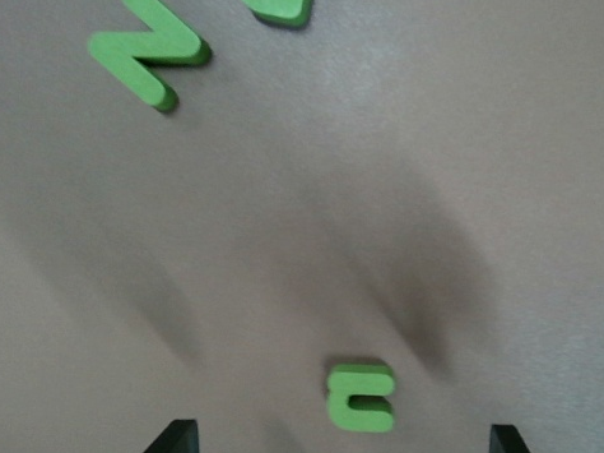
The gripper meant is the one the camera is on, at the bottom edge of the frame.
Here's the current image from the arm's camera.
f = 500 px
To aim straight at the small green letter, how far up or down in the gripper frame should the gripper travel in centimeters? Positive means up.
+0.8

How far must you still advance to be level with the small green letter in centimeters?
2.6

What lateral correction lines the TCP up with the small green letter in centimeters? Positive means right.
+0.5

